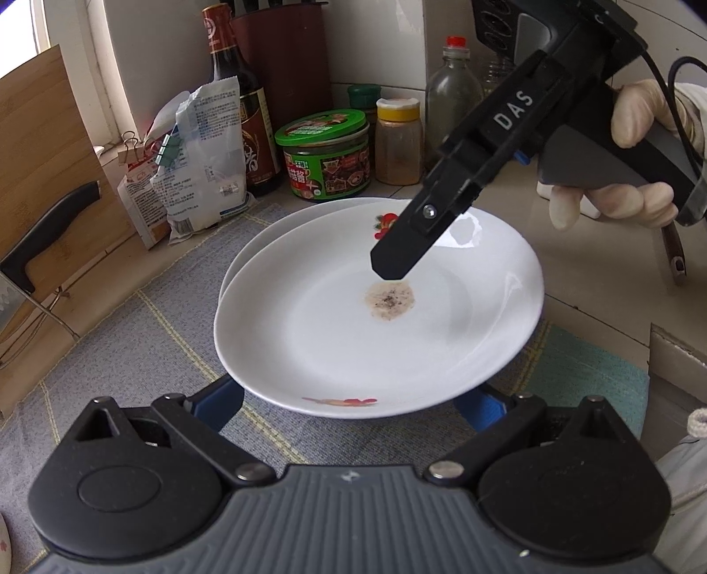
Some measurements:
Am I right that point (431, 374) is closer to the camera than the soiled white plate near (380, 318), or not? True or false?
true
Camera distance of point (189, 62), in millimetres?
That's 306 mm.
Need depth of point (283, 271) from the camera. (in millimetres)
Its depth is about 195 mm.
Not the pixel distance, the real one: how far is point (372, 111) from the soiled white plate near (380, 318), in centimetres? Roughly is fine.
Best guess: 28 cm.
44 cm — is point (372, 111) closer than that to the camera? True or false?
true
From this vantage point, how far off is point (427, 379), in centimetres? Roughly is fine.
14 cm from the camera.
